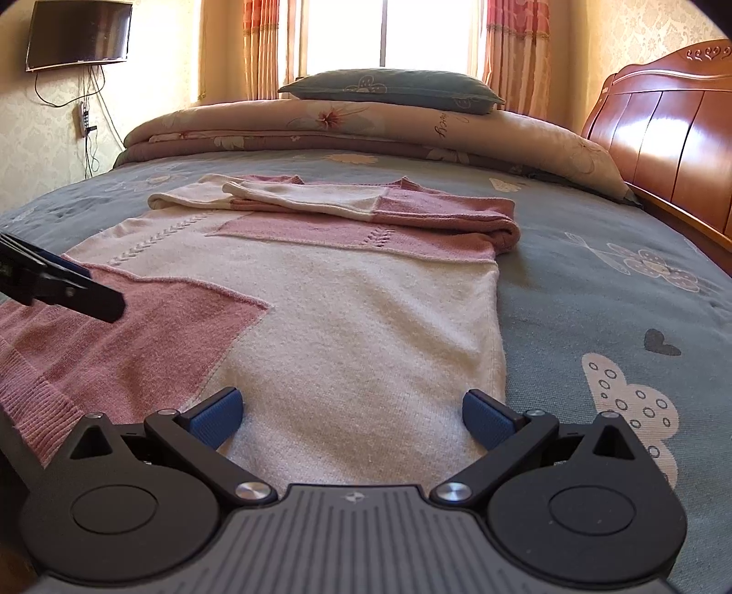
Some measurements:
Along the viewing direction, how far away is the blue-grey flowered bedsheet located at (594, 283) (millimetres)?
262
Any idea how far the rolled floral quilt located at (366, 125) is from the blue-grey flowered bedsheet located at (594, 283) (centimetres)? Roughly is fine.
80
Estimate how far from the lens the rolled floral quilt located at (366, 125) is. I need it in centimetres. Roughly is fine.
86
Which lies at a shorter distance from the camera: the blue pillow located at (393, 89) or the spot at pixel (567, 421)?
spot at pixel (567, 421)
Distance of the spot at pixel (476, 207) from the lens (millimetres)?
393
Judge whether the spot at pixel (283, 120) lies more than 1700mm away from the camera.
No
